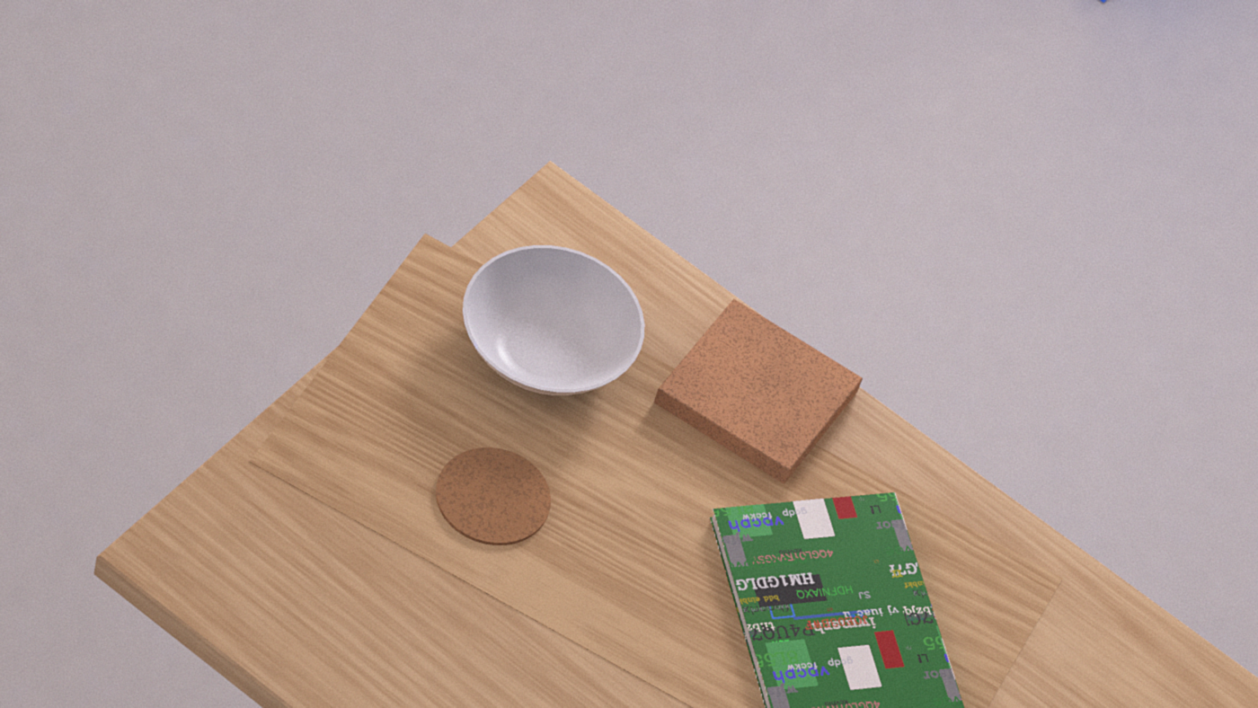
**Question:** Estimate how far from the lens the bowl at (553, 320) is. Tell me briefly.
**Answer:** Maybe 3.6 m.

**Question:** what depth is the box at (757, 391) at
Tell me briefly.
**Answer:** I'd estimate 3.6 m.

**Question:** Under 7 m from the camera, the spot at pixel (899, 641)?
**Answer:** yes

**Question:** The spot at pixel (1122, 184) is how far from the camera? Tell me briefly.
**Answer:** About 5.1 m.

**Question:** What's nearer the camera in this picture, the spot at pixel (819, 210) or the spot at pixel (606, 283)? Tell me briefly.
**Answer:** The closer one is the spot at pixel (606, 283).

